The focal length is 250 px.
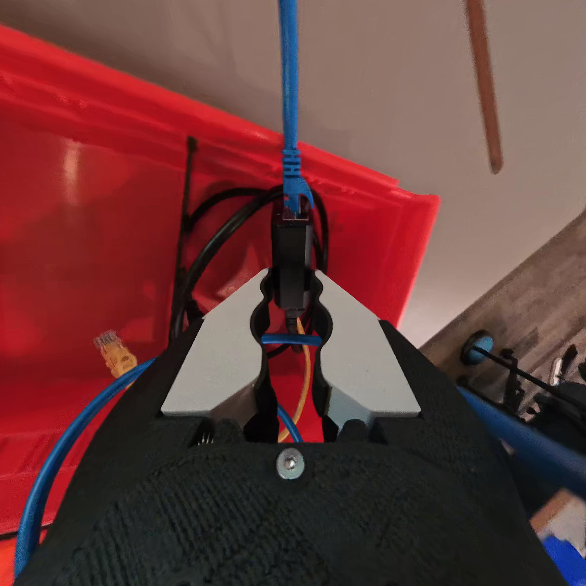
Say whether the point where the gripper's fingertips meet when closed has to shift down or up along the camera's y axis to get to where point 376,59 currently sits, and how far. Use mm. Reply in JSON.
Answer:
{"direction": "up", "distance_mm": 188}

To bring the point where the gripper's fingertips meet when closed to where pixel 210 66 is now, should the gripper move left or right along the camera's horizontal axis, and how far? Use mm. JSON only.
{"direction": "left", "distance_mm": 59}

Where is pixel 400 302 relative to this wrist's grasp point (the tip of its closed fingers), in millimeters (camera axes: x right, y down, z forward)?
(76, 20, 21)

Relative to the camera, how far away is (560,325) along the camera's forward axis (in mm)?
1815

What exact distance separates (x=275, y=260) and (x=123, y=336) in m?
0.164

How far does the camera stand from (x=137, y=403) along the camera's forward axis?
6.5 centimetres

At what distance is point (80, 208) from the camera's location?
0.173 metres

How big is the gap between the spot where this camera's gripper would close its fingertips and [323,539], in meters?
0.125

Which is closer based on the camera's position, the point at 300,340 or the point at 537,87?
the point at 300,340

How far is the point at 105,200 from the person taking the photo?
177 mm

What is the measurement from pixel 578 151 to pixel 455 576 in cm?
52.3

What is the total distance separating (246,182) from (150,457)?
7.27 inches

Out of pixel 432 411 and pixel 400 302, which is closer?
pixel 432 411

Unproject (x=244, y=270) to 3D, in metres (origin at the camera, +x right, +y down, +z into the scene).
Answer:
(-0.045, -0.021, 0.227)

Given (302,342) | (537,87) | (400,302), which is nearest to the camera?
(302,342)

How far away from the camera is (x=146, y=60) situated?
6.45 inches

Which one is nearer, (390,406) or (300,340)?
(390,406)

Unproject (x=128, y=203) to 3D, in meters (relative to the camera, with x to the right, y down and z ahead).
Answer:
(-0.121, -0.066, 0.182)

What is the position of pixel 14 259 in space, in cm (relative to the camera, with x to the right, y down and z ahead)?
(-19.1, -2.3, 16.9)

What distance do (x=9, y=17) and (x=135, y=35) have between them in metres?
0.063

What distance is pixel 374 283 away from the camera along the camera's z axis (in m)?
0.195

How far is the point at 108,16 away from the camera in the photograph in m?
0.152

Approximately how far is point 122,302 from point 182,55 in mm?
185

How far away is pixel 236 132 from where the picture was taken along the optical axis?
11.5cm

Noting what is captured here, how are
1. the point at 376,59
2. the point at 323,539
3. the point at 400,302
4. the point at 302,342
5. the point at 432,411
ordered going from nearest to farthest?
the point at 323,539
the point at 432,411
the point at 302,342
the point at 400,302
the point at 376,59

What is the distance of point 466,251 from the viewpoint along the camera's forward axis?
31.9 centimetres

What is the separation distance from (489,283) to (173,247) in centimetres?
41.2
